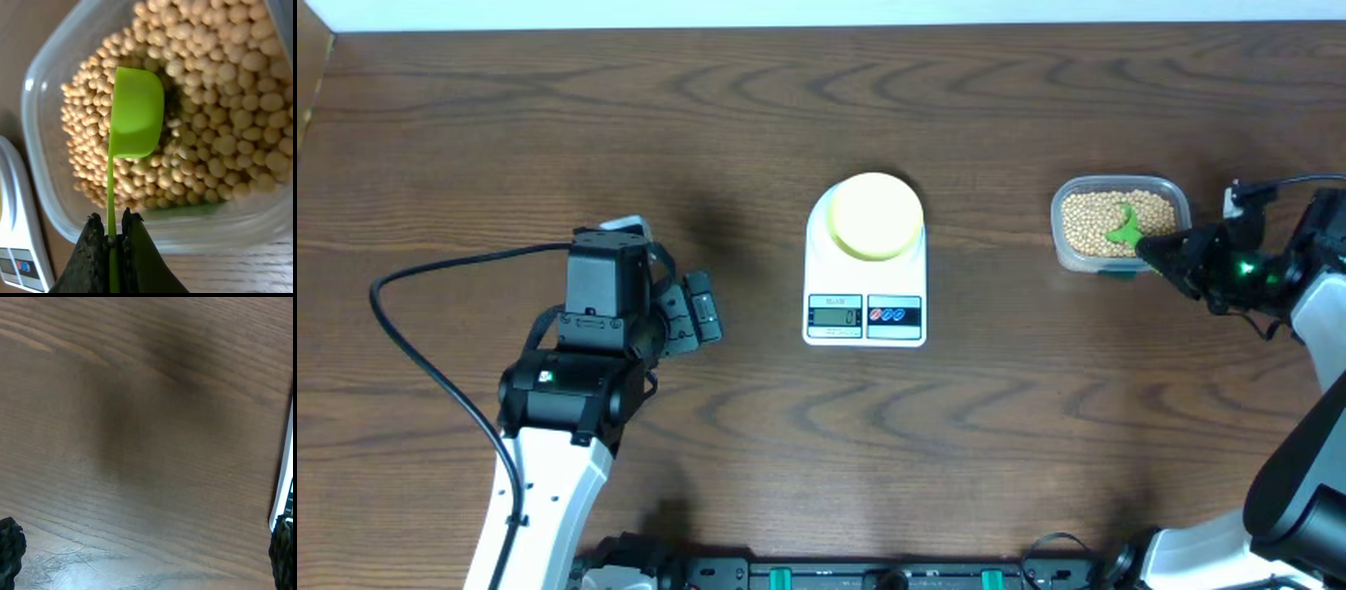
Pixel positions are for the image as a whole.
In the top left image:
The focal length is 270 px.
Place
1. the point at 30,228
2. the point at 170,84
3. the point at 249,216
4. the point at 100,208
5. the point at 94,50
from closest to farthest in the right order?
1. the point at 249,216
2. the point at 170,84
3. the point at 94,50
4. the point at 100,208
5. the point at 30,228

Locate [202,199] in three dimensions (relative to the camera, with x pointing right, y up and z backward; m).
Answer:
(0.024, -0.024, -0.124)

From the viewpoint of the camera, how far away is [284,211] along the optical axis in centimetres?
8.2

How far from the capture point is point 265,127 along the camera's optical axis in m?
0.103

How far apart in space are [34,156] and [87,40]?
83 millimetres

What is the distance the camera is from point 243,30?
0.326 ft

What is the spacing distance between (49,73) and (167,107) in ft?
0.261

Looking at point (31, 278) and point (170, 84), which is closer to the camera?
point (170, 84)

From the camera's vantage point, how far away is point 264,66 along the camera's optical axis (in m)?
0.097

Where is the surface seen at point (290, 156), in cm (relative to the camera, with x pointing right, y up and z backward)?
(4.8, -0.3, -9.8)

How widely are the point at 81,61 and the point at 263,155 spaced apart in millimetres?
109

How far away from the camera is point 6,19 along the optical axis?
0.324 metres

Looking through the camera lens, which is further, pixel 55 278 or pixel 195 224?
pixel 55 278

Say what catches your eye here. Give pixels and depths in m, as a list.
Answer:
- green scoop [134, 110]: 0.118 m
- beans [222, 106]: 0.111 m

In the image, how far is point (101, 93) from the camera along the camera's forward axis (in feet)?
0.497

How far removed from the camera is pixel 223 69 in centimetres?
10.5

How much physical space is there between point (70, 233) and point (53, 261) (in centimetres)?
19.8

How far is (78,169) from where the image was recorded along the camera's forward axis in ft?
0.565
